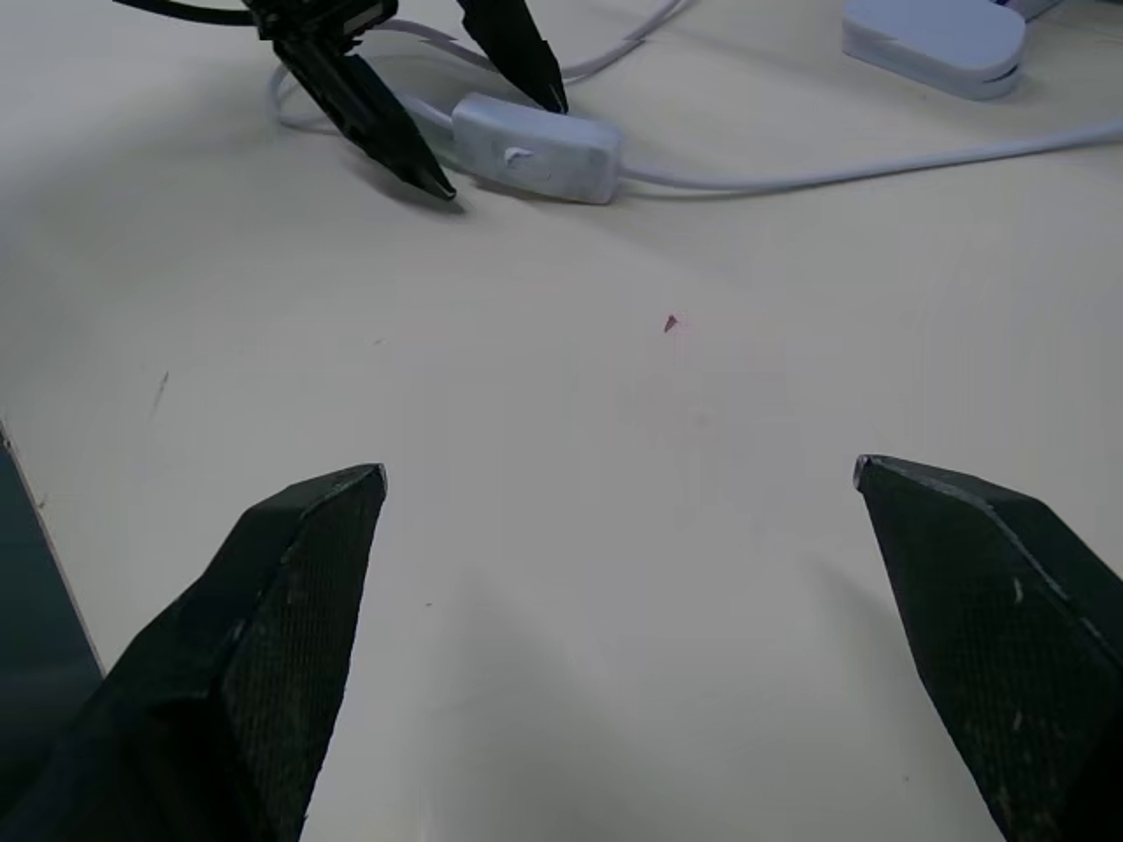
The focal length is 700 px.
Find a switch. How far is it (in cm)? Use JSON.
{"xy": [537, 149], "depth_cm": 24.4}
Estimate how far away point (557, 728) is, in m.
0.139
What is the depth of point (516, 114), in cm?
24.7
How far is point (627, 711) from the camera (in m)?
0.142
